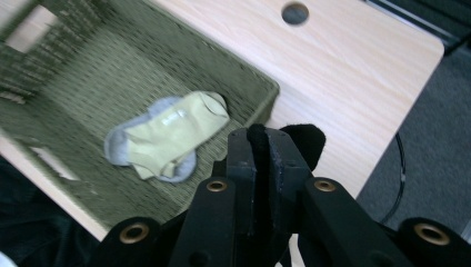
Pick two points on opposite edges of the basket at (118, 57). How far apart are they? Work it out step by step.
True span ~ 26.3 cm
Edges: (46, 177), (186, 24)
Span in the image = sqrt((186 - 46)**2 + (177 - 24)**2) = 207 px
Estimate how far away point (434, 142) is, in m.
0.99
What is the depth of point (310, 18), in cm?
43.6
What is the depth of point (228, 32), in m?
0.44
